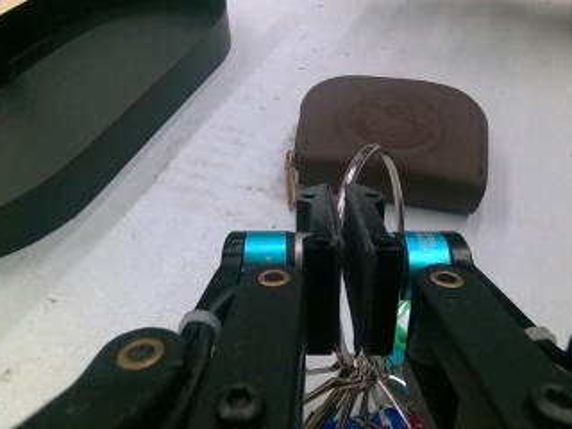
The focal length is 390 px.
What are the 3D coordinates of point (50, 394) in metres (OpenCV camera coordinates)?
(-0.095, 0.073, 0.160)

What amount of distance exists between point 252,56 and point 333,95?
112 mm

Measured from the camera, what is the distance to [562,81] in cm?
28.6

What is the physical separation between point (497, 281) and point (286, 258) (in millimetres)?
144

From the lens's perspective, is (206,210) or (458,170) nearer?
(458,170)

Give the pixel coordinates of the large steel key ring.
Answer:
(374, 183)

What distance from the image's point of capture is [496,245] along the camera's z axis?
0.198 meters

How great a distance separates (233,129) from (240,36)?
0.400ft

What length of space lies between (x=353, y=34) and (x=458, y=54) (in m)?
0.089

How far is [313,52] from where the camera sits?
0.315 metres

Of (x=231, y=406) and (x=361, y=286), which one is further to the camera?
(x=361, y=286)

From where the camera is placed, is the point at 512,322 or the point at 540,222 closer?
the point at 512,322

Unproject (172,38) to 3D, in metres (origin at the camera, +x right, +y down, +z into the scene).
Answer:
(-0.096, -0.149, 0.332)

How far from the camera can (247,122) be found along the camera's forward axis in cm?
26.2

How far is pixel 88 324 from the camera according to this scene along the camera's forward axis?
0.178 meters

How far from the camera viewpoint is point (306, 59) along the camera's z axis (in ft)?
1.011

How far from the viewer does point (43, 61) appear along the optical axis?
31.2cm

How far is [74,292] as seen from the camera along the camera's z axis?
0.188 m
